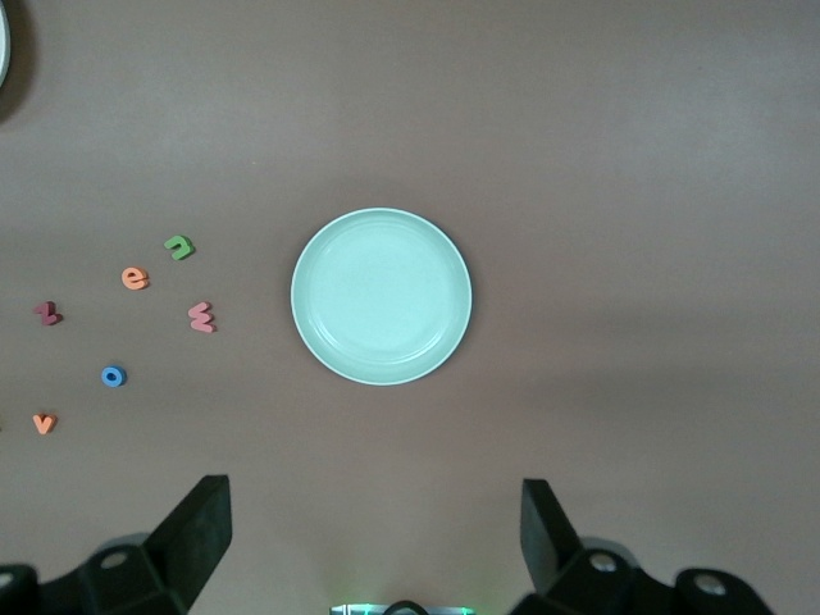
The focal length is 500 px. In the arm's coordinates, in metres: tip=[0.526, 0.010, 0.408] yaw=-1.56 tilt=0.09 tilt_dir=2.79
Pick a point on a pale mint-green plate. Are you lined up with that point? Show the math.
Pale mint-green plate: pixel (379, 288)
Going straight down, the gripper lands at: (411, 291)
Offset right in the image ≈ -0.036 m
Offset up in the image ≈ 0.002 m
Image right, in the arm's axes = (cos(yaw), sin(yaw)) = (cos(-1.56), sin(-1.56)) = (0.011, -1.000)
Image up, in the arm's axes = (-sin(yaw), cos(yaw)) = (1.000, 0.011)
Move = offset right × image right + offset up × image up = -0.036 × (0.011, -1.000) + 0.002 × (1.000, 0.011) = (0.002, 0.036) m
Goal = tip + move = (0.526, 0.010) + (0.002, 0.036) = (0.528, 0.046) m
Distance to move = √(0.002² + 0.036²) = 0.036 m
Lined up (within 0.02 m)? 0.036 ≥ 0.02, so no
